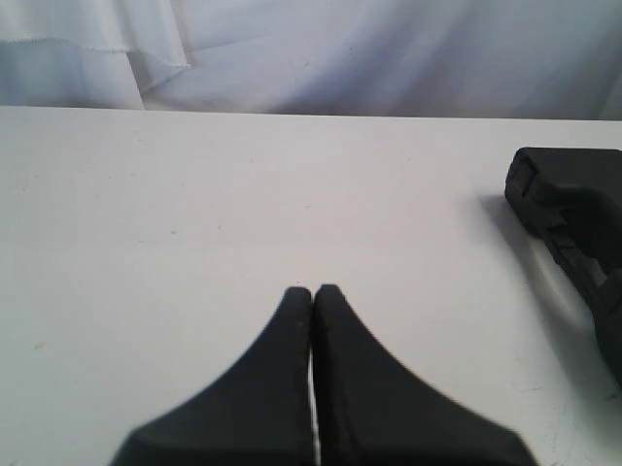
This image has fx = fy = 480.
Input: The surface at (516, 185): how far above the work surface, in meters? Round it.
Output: The surface at (516, 185) is 0.03 m above the work surface.
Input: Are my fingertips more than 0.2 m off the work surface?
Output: No.
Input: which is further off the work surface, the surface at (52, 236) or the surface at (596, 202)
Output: The one that's higher is the surface at (596, 202).
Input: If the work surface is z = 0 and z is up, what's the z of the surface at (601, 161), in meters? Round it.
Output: Relative to the work surface, the height of the surface at (601, 161) is 0.06 m.
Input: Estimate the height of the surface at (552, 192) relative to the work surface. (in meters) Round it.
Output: The surface at (552, 192) is 0.05 m above the work surface.
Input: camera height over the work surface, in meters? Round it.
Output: The lens's height over the work surface is 0.27 m.
